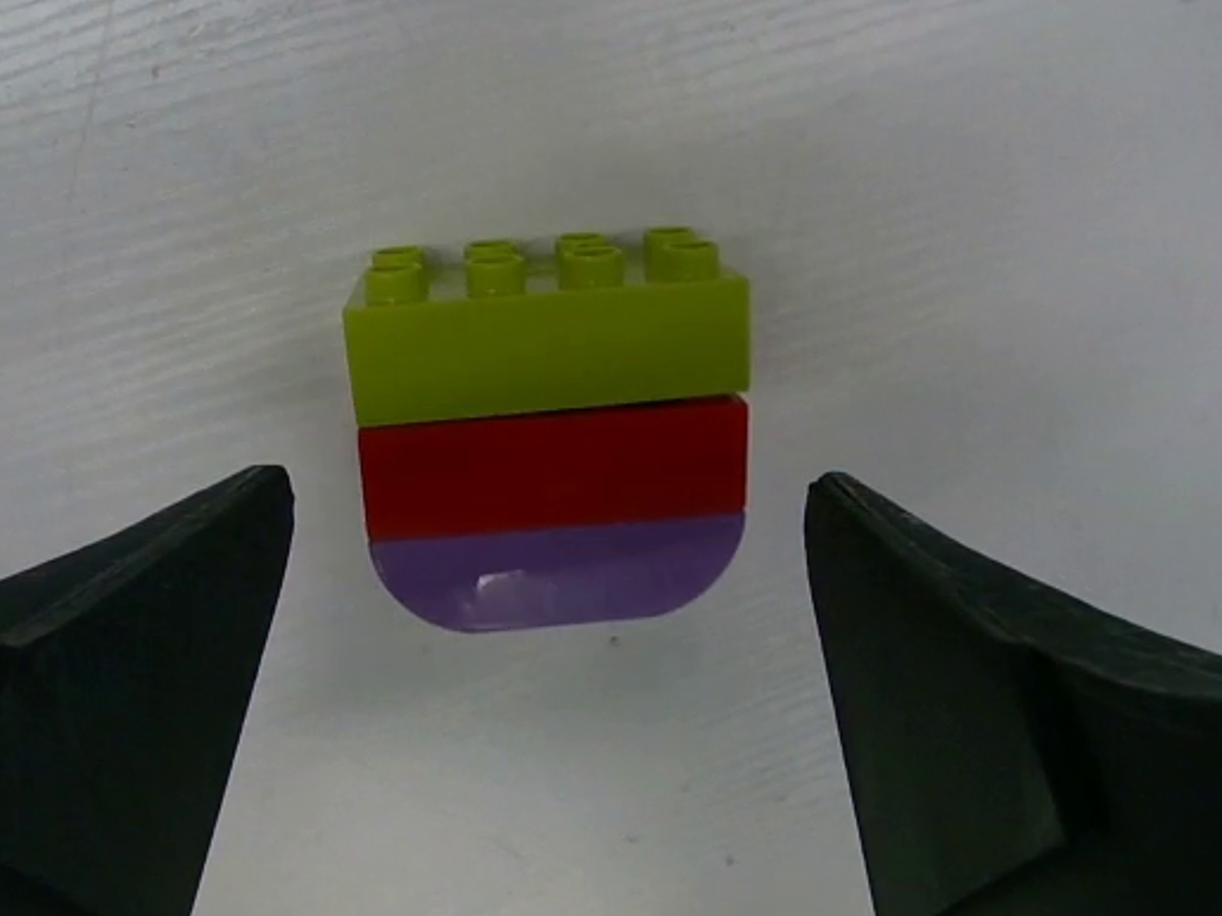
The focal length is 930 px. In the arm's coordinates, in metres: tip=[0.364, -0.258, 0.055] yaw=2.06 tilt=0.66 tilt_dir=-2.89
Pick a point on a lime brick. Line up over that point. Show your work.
Lime brick: pixel (580, 321)
Where the gripper would land: (539, 488)
Error right in the image ≈ 0.007 m
Error up in the image ≈ 0.027 m
Image right, in the arm's axes = (cos(yaw), sin(yaw)) = (cos(2.06), sin(2.06)) = (-0.470, 0.883)
Image up, in the arm's axes = (-sin(yaw), cos(yaw)) = (-0.883, -0.470)
Move = error right · image right + error up · image up = 0.007 · (-0.470, 0.883) + 0.027 · (-0.883, -0.470) = (-0.027, -0.007) m
New position = tip + move = (0.364, -0.258) + (-0.027, -0.007) = (0.337, -0.265) m
Length of the move = √((-0.027)² + (-0.007)²) = 0.028 m
Lined up to begin with (within 0.02 m)? 0.028 ≥ 0.02, so no
